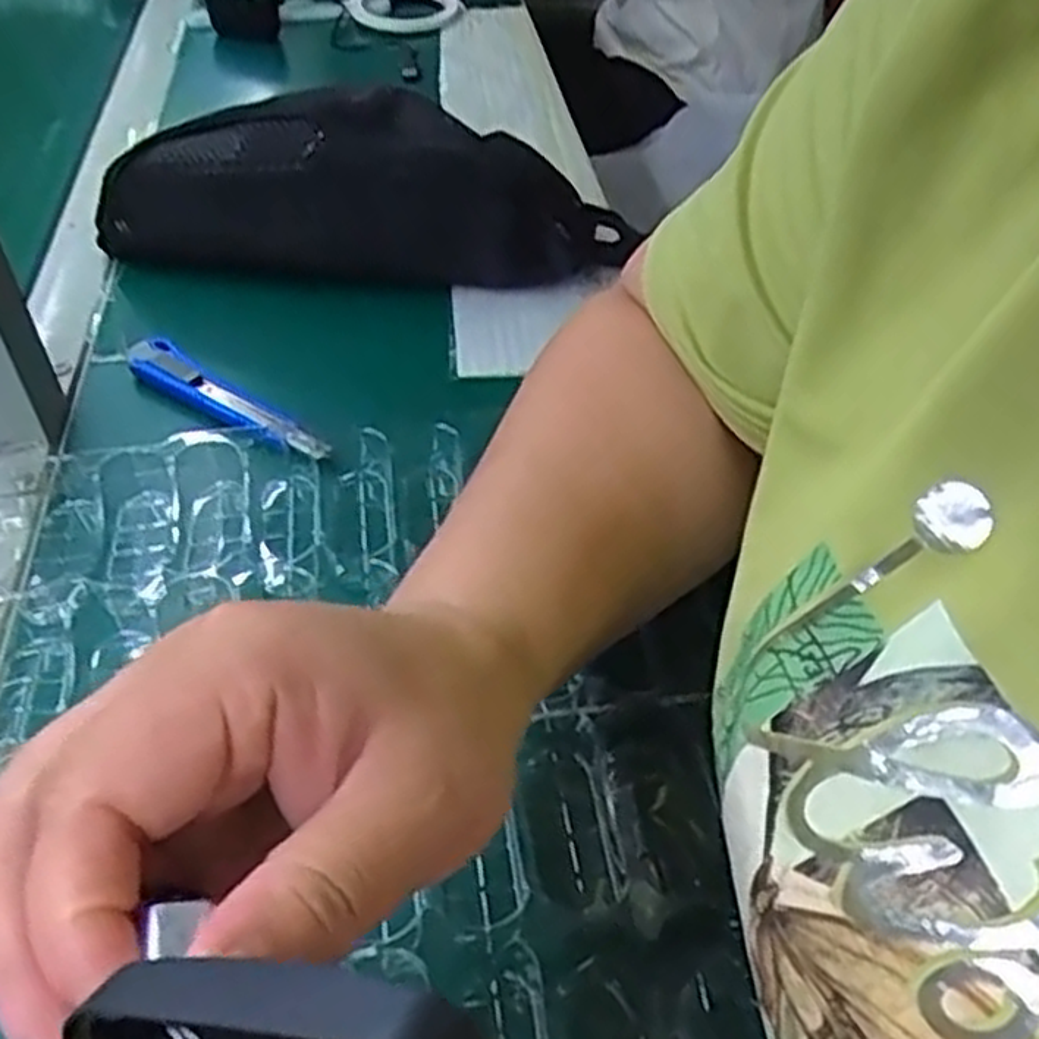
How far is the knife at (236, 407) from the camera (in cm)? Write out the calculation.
Opposite edges: (137, 342), (321, 460)
True size across the line of sight ~ 10.9 cm
Size in the image = sqrt((321 - 137)**2 + (460 - 342)**2) = 219 px
Focal length ~ 1030 px
Distance = focal length * true size / size in the image = 1030 * 10.9 / 219 = 51.3 cm
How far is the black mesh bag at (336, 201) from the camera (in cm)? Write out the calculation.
Opposite edges: (100, 201), (643, 239)
True size across the line of sight ~ 32.2 cm
Size in the image = sqrt((643 - 100)**2 + (239 - 201)**2) = 544 px
Distance = focal length * true size / size in the image = 1030 * 32.2 / 544 = 61.0 cm
